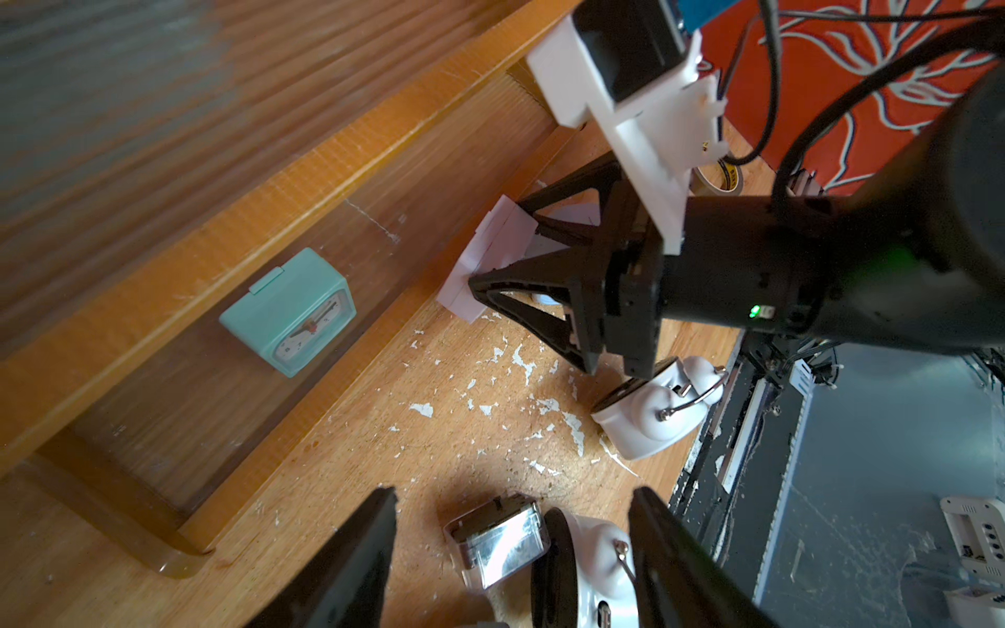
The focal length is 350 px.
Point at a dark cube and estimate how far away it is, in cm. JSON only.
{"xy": [498, 539], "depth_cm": 21.8}
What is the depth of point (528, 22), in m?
0.215
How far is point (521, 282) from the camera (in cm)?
17.9
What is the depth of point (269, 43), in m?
0.320
